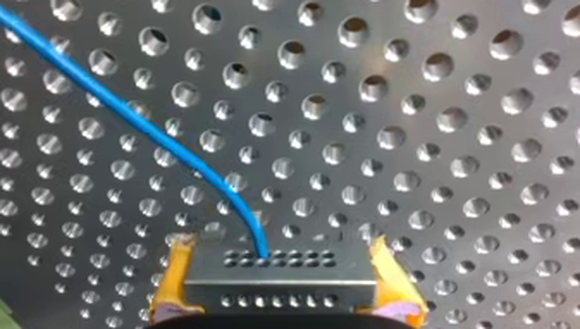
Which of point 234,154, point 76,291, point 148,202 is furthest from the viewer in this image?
point 76,291

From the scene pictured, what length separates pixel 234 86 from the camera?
6.86 inches

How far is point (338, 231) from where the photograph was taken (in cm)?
20.9

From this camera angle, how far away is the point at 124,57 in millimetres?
171

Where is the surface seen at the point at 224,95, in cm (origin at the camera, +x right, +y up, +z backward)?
(-2.2, 2.3, -17.6)

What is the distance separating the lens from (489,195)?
0.19 meters

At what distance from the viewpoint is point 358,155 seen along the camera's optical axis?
7.34 inches

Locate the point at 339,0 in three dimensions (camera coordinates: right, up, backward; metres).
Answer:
(0.015, 0.048, -0.155)

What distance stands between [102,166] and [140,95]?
3.8 centimetres

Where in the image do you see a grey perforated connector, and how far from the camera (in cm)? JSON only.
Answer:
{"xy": [281, 279], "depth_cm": 10.9}

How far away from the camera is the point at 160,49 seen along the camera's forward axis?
0.556 ft

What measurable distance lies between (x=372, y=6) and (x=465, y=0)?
2.6 centimetres

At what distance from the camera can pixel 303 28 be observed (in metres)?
0.16

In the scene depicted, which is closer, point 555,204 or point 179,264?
point 179,264

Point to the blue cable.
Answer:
[117, 104]

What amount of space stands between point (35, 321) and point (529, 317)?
0.794ft

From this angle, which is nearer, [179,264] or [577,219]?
[179,264]

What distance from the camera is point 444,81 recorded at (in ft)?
0.55

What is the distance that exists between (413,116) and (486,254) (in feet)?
0.24
